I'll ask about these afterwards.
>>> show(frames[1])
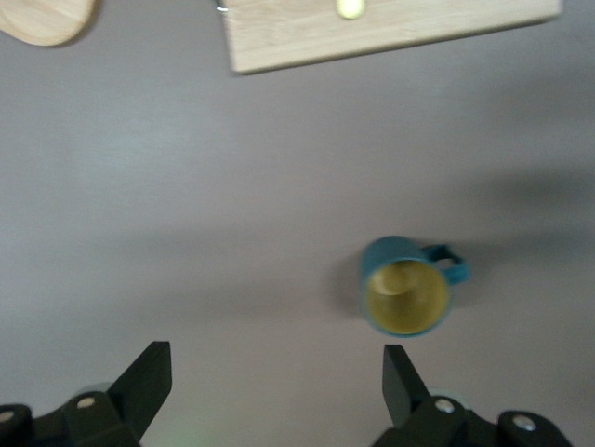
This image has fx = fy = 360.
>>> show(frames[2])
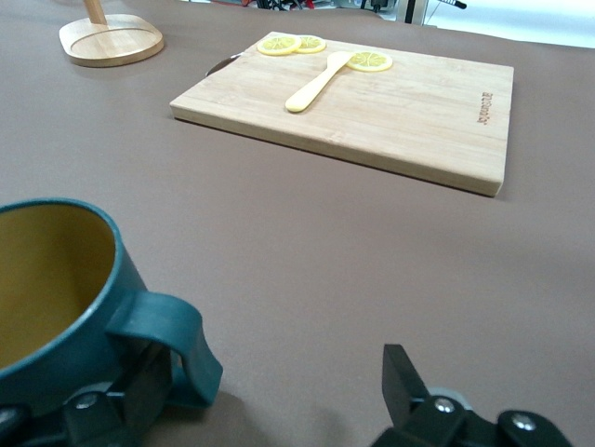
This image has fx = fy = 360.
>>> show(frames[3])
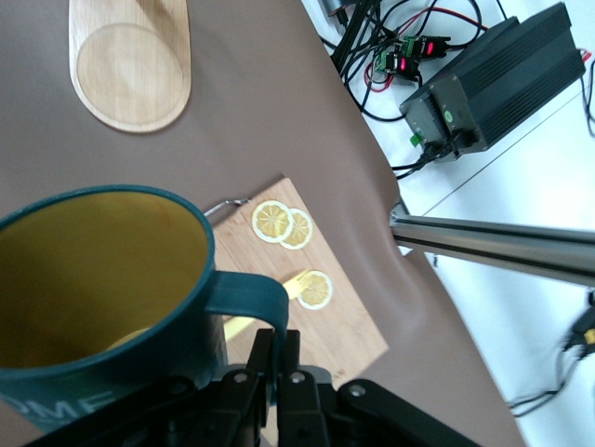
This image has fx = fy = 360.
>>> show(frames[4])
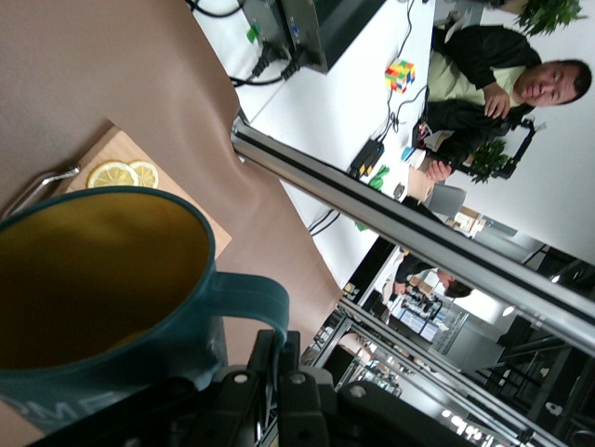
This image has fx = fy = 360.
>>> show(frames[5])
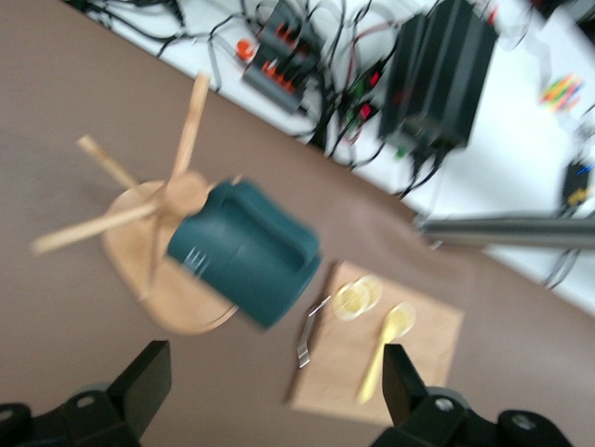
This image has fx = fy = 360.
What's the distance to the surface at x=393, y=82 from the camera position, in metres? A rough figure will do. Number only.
0.66

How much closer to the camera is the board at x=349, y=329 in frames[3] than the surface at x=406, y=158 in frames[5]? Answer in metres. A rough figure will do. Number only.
0.13

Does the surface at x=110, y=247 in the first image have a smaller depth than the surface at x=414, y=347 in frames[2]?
No.

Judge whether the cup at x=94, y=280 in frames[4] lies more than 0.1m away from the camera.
Yes.

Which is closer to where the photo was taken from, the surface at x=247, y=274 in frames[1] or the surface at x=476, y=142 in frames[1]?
surface at x=476, y=142 in frames[1]

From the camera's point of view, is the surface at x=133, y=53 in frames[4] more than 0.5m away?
No.

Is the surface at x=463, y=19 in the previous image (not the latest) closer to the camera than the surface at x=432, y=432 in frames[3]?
No.

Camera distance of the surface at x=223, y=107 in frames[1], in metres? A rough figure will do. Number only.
0.42

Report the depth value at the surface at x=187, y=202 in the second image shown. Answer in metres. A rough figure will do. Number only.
0.30

